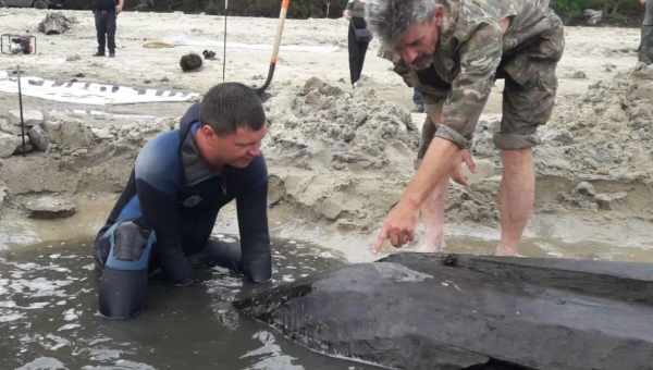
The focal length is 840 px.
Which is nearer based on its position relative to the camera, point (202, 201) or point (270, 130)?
point (202, 201)

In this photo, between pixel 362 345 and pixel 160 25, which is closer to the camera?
pixel 362 345

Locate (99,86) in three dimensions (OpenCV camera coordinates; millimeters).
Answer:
(-2461, -1068, 9156)

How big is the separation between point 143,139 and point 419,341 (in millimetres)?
3225

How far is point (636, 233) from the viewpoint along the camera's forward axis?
492 centimetres

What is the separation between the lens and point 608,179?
5.25 m

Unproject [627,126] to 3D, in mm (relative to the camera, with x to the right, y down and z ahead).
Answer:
(2034, -394, 5707)

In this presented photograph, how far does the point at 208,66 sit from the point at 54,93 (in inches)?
103

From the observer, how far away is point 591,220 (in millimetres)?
5031

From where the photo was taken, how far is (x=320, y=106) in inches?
238

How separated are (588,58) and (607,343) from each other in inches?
455

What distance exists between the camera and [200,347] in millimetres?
3398

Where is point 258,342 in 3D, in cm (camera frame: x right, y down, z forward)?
(-27, 63, 341)

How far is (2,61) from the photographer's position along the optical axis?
1099 centimetres

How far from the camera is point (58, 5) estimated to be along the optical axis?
76.8ft

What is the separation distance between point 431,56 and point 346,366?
1259 millimetres

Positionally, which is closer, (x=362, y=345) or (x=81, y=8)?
(x=362, y=345)

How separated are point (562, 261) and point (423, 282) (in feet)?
1.88

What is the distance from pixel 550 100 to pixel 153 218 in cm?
186

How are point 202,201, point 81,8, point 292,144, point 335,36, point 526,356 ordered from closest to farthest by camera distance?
point 526,356, point 202,201, point 292,144, point 335,36, point 81,8

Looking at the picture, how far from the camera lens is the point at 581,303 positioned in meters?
2.96

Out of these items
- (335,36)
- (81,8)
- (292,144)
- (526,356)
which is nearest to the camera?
(526,356)

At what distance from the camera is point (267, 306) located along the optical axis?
3.53 meters
